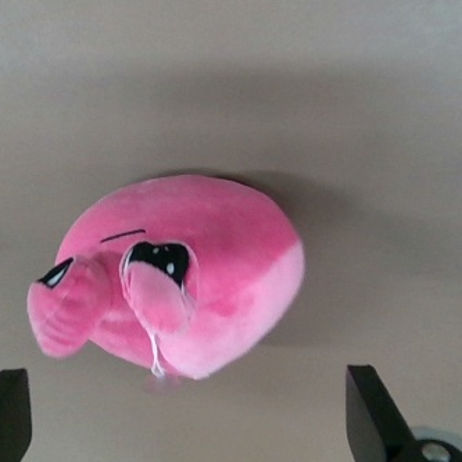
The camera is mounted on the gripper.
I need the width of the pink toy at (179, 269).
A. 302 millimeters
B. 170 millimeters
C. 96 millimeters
B
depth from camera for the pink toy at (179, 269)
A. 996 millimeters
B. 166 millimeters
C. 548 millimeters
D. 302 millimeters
D
